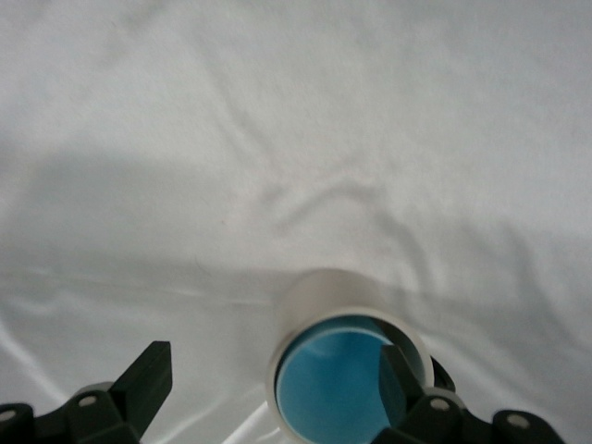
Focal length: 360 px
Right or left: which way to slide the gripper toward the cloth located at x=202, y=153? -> Left
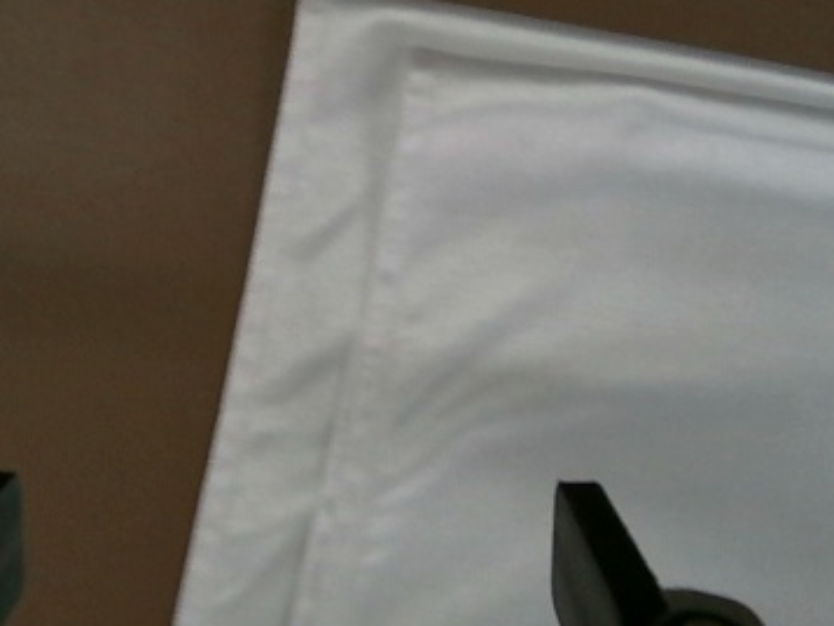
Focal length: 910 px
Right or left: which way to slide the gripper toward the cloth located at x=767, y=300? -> Right
